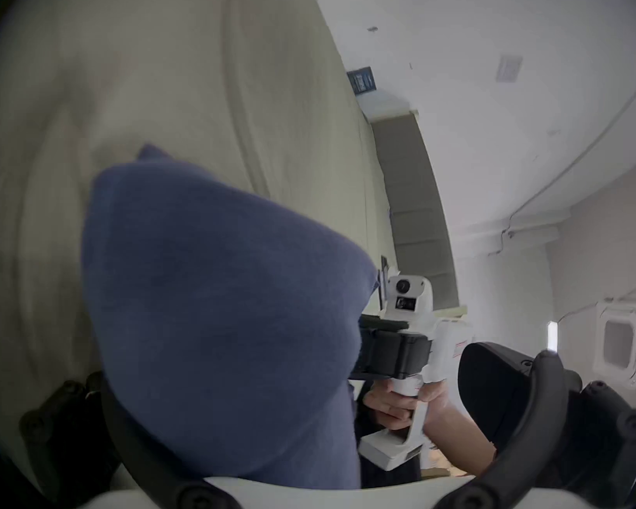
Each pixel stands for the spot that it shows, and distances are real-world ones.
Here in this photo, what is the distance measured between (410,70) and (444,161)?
3.410 feet

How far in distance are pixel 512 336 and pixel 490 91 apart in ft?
12.320

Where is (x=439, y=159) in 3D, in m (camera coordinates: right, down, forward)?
(1.049, -0.819, 1.606)

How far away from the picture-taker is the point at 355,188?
0.476 metres

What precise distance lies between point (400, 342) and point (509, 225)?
4199 mm

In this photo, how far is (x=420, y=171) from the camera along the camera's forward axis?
1.009 m

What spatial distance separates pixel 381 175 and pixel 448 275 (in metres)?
0.607

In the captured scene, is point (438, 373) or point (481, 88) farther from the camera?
point (481, 88)

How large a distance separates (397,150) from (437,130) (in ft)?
1.872

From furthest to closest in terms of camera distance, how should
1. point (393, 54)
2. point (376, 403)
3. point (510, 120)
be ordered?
point (510, 120)
point (393, 54)
point (376, 403)

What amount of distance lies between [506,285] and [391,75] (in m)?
3.866

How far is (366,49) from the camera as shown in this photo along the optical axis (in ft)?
2.345

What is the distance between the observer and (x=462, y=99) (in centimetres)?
94.3

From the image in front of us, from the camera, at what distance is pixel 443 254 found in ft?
3.033

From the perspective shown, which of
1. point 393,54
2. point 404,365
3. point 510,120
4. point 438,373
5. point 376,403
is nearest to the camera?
point 404,365

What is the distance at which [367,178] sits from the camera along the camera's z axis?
2.195 ft

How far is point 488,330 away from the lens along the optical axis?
2898 millimetres

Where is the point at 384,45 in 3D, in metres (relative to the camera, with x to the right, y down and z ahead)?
(0.288, -0.974, 0.683)

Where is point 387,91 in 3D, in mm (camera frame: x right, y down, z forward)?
(380, -929, 989)

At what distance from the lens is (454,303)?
2.859 ft

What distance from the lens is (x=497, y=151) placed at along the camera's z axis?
137.5 centimetres

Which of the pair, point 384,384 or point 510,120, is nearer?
point 384,384
